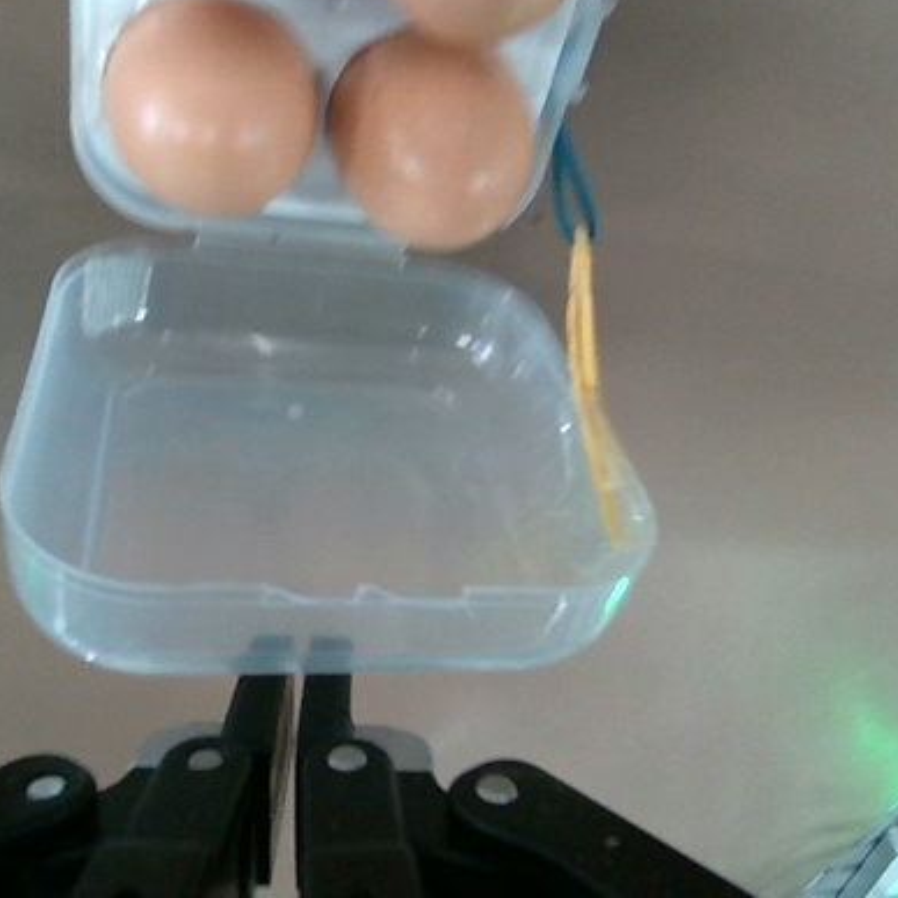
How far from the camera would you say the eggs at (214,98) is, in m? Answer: 0.161 metres
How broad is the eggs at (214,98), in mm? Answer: 40 millimetres
